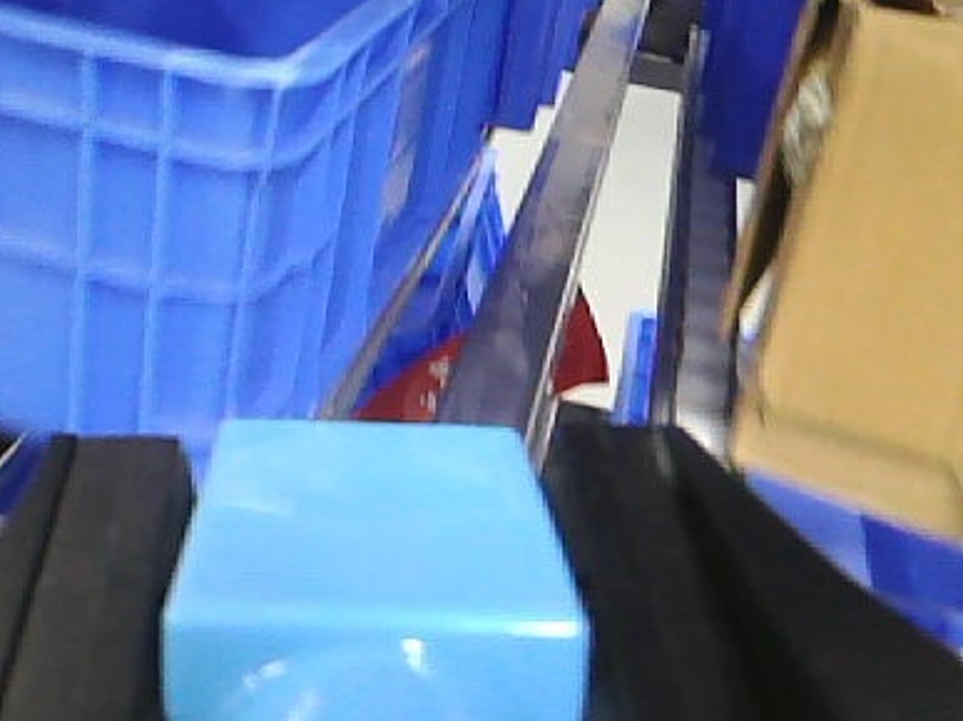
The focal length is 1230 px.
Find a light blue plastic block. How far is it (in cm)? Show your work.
Pixel: (374, 627)
Endpoints: (165, 619), (585, 625)
Size in pixels = √((585 − 165)² + (625 − 619)²) = 420 px
True size ≈ 3.0 cm
Distance = focal length × true size / size in pixels = 1230 × 3.0 / 420 = 8.8 cm
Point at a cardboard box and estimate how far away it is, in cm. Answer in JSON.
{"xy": [954, 259], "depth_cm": 42.6}
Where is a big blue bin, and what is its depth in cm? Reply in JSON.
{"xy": [3, 130], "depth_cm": 38.7}
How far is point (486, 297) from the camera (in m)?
0.552
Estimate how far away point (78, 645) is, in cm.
8.5
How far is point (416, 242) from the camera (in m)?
0.641
